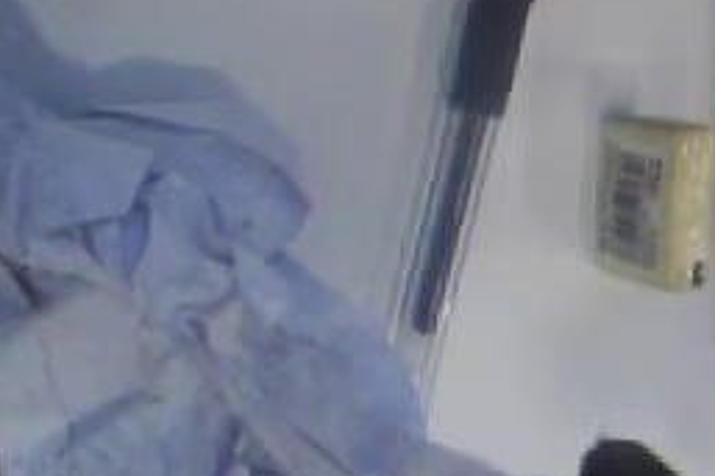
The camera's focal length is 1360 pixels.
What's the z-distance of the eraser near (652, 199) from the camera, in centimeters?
It's roughly 26.7 centimeters from the lens.
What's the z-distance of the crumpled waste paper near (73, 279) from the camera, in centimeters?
It's roughly 18.8 centimeters from the lens.
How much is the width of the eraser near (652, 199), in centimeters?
My estimate is 2.4 centimeters.
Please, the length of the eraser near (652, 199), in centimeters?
Looks like 3.3 centimeters.
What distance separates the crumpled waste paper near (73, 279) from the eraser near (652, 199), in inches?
I get 5.1 inches.
